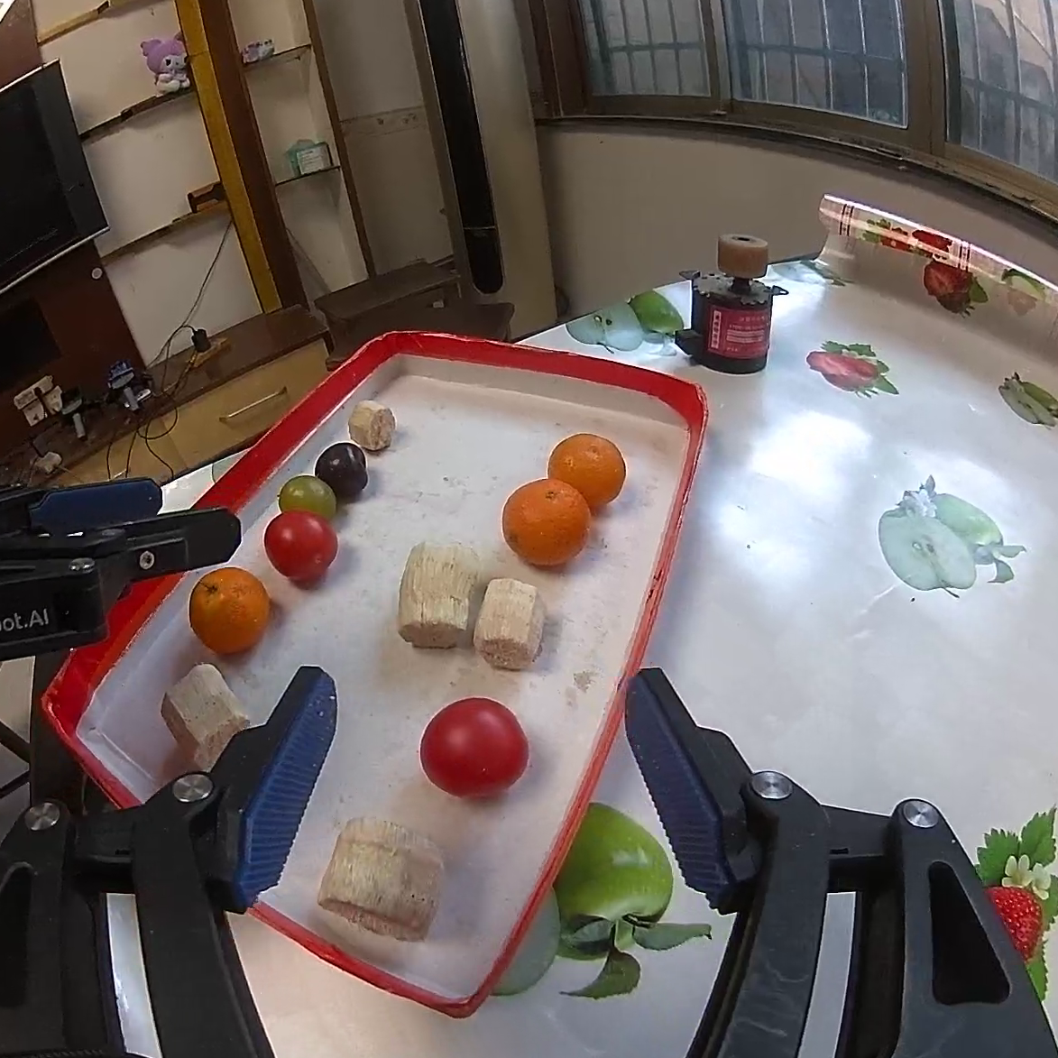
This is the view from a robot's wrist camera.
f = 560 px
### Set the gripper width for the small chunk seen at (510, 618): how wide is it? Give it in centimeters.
~2 centimeters

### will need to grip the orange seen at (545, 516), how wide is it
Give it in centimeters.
~4 centimeters

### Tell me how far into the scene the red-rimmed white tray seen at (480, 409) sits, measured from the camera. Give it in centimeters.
~32 centimeters

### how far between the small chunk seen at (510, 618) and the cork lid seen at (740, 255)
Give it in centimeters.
~27 centimeters

